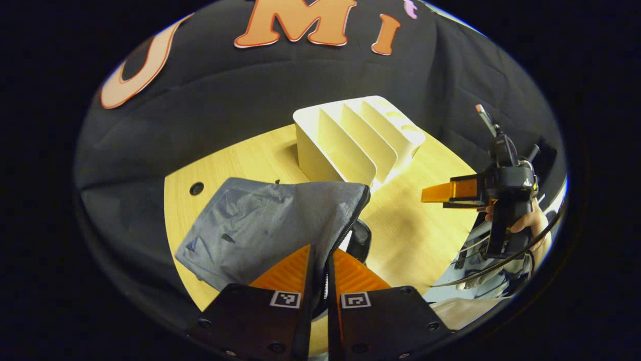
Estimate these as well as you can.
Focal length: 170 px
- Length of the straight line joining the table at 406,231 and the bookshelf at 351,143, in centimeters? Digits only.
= 31.2
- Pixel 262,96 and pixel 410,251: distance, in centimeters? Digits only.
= 69.7
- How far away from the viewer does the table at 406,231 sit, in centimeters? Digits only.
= 39.3
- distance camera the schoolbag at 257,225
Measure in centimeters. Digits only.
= 33.6
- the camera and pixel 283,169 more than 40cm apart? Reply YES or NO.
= YES.
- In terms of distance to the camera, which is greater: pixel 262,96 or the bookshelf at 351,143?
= pixel 262,96
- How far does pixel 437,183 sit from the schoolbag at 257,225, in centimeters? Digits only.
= 60.6
